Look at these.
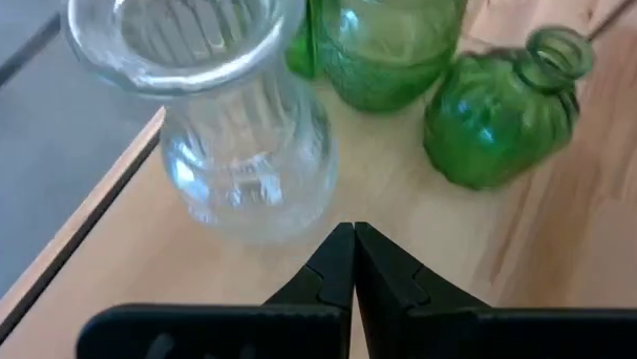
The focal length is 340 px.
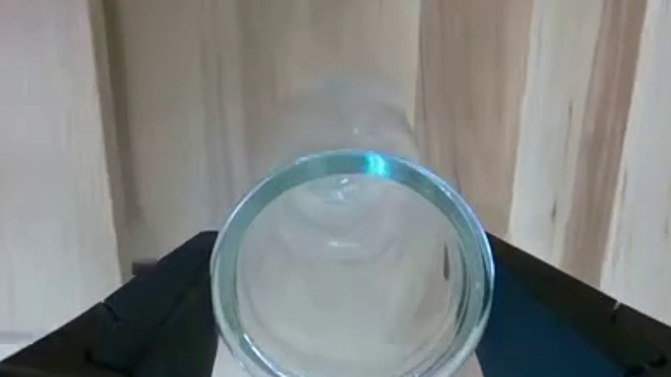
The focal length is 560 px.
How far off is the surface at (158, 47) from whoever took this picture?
222mm
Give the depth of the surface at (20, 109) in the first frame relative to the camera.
1283mm
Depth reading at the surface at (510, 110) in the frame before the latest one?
151mm
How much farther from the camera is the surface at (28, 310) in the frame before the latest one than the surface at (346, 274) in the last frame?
72mm
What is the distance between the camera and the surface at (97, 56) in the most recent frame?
181mm
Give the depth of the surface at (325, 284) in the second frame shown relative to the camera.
103mm
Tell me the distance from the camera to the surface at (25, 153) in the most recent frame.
189mm
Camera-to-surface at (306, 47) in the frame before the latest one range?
195mm
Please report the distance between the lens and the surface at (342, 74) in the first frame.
182mm
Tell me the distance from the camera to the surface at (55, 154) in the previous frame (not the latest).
1215mm
